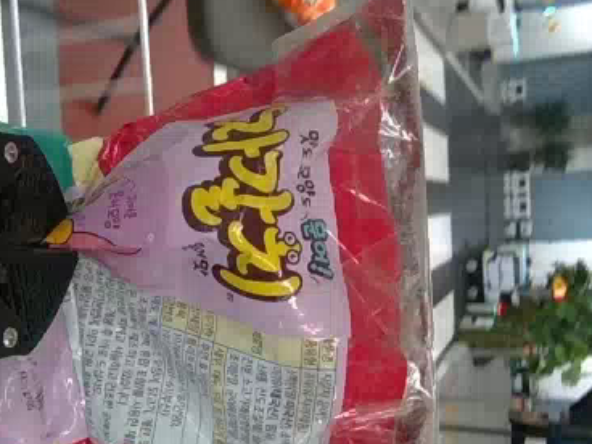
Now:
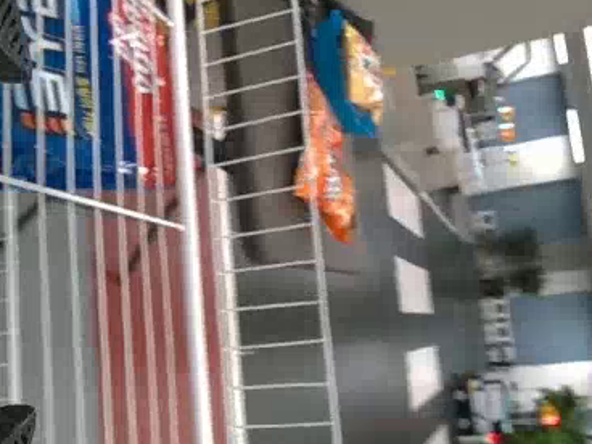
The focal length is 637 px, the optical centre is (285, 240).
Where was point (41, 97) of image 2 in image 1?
out of view
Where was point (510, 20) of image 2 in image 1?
out of view
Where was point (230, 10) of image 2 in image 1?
out of view
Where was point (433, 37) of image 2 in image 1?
out of view
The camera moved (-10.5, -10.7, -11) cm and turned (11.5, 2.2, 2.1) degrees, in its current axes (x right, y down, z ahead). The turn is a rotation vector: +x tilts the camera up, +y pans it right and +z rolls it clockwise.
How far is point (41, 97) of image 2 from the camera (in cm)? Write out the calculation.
Match in image 1: out of view, so can't triangulate
Depth ≈ 41.1 cm
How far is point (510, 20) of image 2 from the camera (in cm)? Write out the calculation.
Match in image 1: out of view, so can't triangulate
Depth ≈ 185.5 cm
